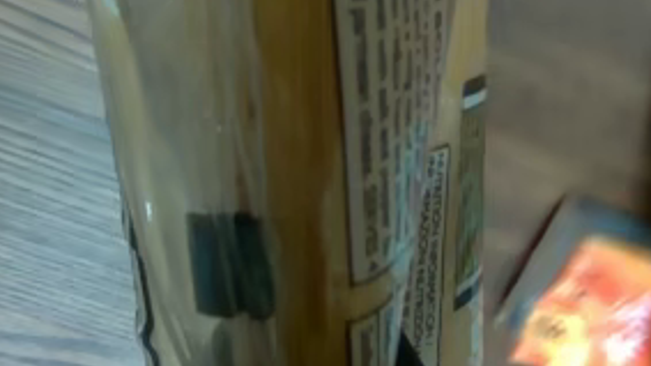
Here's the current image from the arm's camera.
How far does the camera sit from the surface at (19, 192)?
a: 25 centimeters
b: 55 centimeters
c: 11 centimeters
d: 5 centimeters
a
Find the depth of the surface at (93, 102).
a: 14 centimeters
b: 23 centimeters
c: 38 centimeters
b
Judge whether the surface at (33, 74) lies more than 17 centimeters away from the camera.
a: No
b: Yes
b
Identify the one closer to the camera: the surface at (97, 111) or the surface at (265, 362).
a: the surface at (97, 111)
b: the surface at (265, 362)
b
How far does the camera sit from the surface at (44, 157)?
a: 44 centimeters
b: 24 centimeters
b
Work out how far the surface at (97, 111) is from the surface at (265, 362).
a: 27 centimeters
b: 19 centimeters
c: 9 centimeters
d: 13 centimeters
b
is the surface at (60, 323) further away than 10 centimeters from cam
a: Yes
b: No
a
